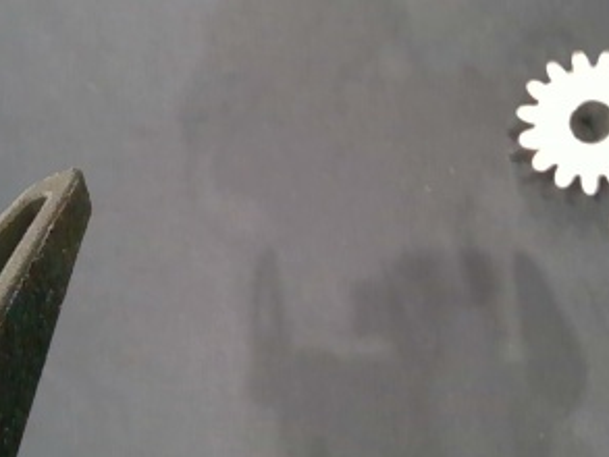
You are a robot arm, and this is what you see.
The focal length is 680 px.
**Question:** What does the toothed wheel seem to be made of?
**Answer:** Plastic, it seems

**Question:** How far off is point x=237, y=316 from point x=437, y=424 (inches)?
**Answer:** 3.7 inches

**Question:** Distance of point x=240, y=387 relative to the larger gear at pixel x=591, y=121 (inches)?
**Answer:** 7.0 inches

**Question:** Along the viewing direction, how far away is the larger gear at pixel x=591, y=121 (inches)?
**Answer:** 10.0 inches

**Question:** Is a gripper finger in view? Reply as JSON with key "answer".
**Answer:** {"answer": "yes"}

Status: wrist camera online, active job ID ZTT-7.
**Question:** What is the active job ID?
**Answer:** ZTT-7

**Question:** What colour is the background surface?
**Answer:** Dark grey

